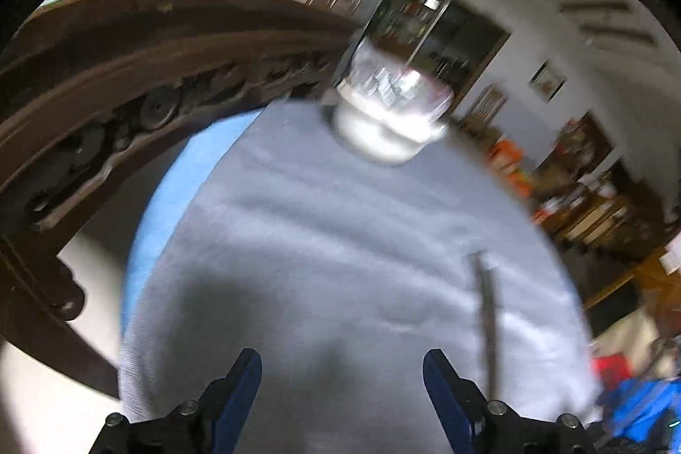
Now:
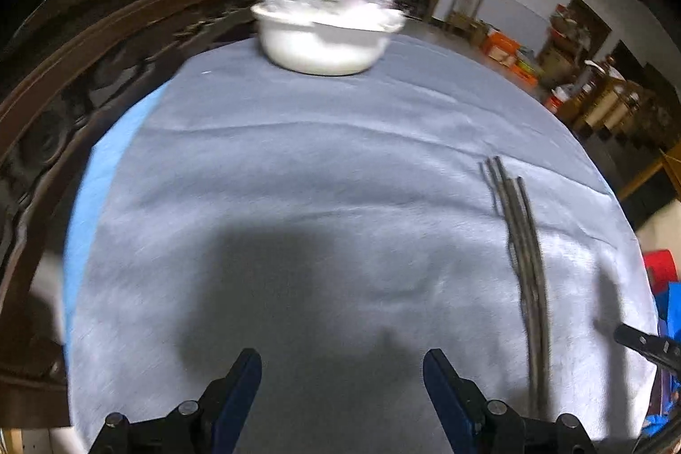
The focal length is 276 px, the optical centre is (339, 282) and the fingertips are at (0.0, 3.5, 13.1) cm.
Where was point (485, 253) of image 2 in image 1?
[460, 312]
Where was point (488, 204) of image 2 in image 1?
[467, 281]
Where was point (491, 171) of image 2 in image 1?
[474, 260]
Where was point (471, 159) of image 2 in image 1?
[461, 249]
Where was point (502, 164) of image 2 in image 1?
[483, 257]
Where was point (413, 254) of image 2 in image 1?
[414, 300]
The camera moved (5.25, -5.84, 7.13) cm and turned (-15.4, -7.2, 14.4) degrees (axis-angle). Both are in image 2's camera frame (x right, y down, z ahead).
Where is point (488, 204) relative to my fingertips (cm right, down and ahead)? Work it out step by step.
Match in image 1: (467, 281)
Lens distortion: too large to triangulate
Estimated depth ~ 22.3 cm
Right of the camera ~ 13.9 cm
Down from the camera ~ -7.3 cm
Offset = (right, down, depth) - fingertips = (13.9, -7.3, 22.3) - (0.0, 3.5, 13.1) = (13.9, -10.8, 9.2) cm
Between the fingers? no
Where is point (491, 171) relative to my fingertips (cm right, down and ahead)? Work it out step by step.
Match in image 1: (474, 260)
Lens distortion: too large to triangulate
Estimated depth ~ 24.0 cm
Right of the camera ~ 15.9 cm
Down from the camera ~ -11.6 cm
Offset = (right, down, depth) - fingertips = (15.9, -11.6, 24.0) - (0.0, 3.5, 13.1) = (15.9, -15.1, 10.9) cm
Between the fingers? no
